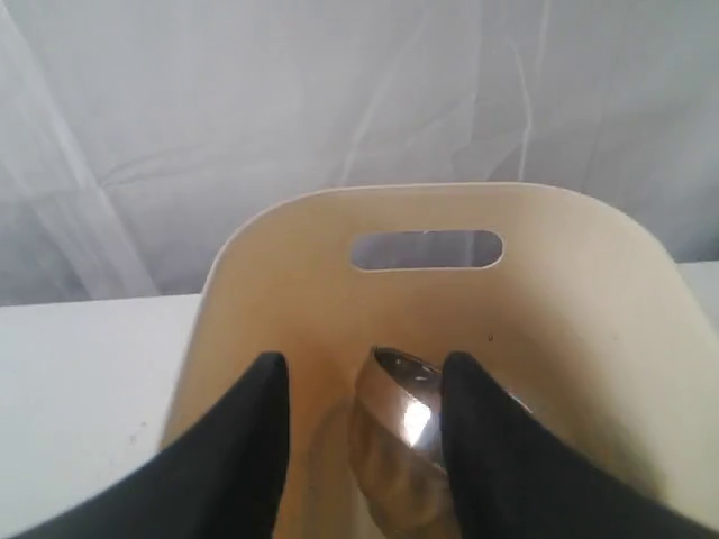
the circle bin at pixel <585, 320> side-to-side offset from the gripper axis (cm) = right by 10.6
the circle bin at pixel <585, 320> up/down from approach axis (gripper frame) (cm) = down by 5.4
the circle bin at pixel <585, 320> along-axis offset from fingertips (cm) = 13.2
